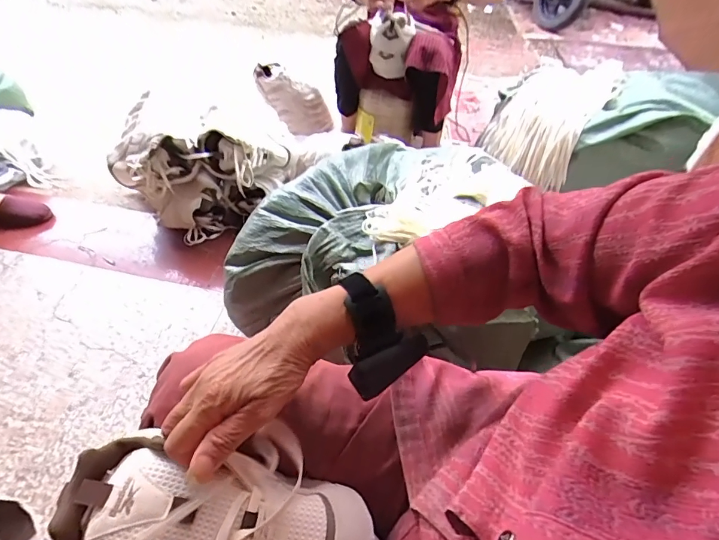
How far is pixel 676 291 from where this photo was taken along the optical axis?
218 mm

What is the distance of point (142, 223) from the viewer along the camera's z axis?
116.3 cm

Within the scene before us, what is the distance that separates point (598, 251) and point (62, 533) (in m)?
0.43

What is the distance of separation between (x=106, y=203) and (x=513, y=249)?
128.4 cm

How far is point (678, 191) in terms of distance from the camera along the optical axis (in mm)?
243

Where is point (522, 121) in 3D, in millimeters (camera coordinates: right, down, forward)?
(480, -436, 1224)

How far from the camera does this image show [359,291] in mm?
338

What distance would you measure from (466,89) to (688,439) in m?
2.46

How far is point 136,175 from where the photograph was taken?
100.1cm

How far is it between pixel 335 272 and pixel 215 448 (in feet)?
1.44

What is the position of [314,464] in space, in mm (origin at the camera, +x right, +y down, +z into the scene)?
(-40, 170, 364)

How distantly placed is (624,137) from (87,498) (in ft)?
4.49

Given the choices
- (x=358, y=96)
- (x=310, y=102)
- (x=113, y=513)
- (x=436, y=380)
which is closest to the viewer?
(x=113, y=513)

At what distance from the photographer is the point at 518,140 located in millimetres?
1232

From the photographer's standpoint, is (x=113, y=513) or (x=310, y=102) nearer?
(x=113, y=513)

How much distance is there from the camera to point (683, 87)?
4.230 feet

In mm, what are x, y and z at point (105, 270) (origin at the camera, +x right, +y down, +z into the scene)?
(-636, 2, 1042)

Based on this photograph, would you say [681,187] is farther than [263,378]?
No

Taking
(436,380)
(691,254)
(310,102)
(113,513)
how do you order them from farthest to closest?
(310,102) → (436,380) → (113,513) → (691,254)

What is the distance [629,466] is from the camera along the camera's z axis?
0.631 ft

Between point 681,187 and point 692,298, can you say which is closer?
point 692,298

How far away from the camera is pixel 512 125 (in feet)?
4.31

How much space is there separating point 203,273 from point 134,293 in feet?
0.53
